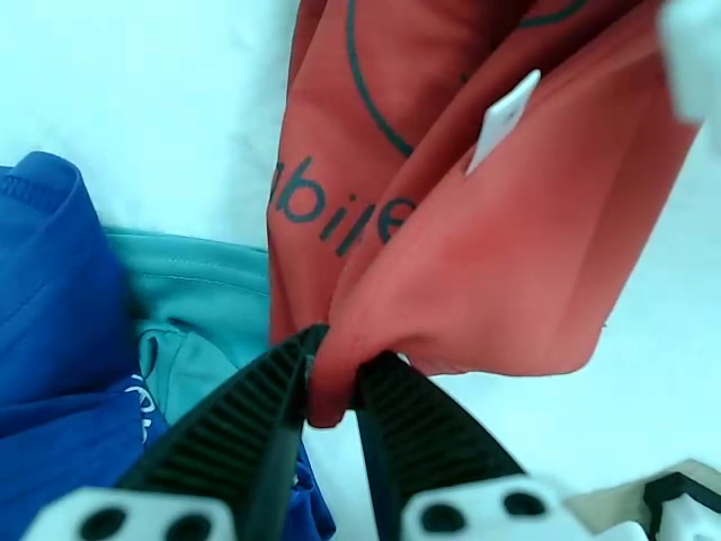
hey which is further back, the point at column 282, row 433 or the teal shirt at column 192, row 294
The teal shirt at column 192, row 294.
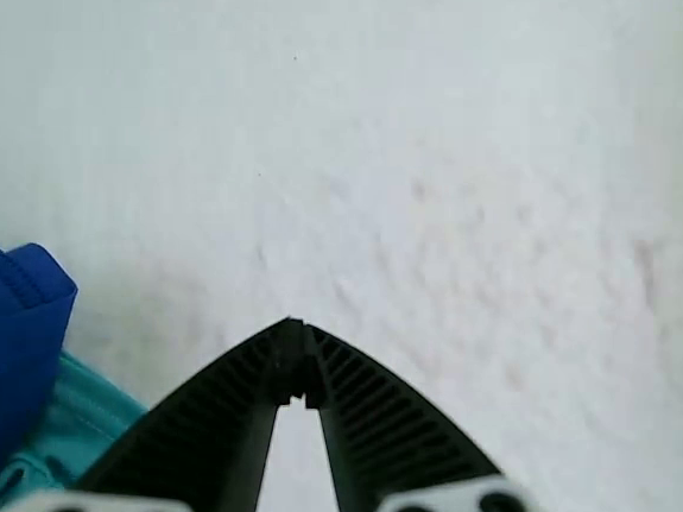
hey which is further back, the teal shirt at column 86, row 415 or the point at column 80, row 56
The point at column 80, row 56.
